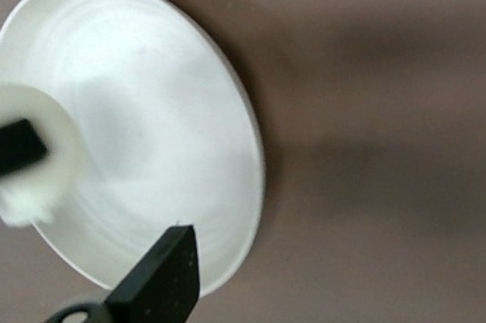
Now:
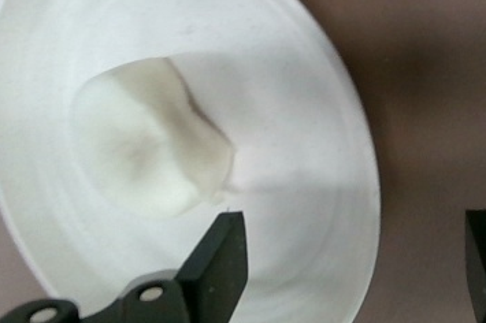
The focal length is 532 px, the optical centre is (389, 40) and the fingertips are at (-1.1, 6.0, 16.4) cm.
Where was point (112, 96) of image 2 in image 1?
[85, 95]
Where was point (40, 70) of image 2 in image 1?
[34, 73]
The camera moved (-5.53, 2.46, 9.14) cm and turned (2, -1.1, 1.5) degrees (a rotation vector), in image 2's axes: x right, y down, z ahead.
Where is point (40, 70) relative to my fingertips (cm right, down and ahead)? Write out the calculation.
Same point in image 1: (34, 73)
Lens distortion: small
With the camera's turn undone = (34, 73) rotated by (-2, 1.1, -1.5) degrees = (49, 100)
Shift in y = 100 - 70 = 30 px
Pixels from centre = 100 - 40 = 60 px
Depth = (focal length * move down - pixels from centre * move ahead) / shift = (532 * 2.46 - 60 * 9.14) / 30 = (1308.72 - 548.4) / 30 = 760.32 / 30 = 25.3 cm
Right of the camera ≈ -16.8 cm
Down from the camera ≈ 1.4 cm
Offset = (right, down, depth) - fingertips = (-16.8, 1.4, 25.3) - (-1.1, 6.0, 16.4) = (-15.7, -4.6, 8.9) cm
Between the fingers? no
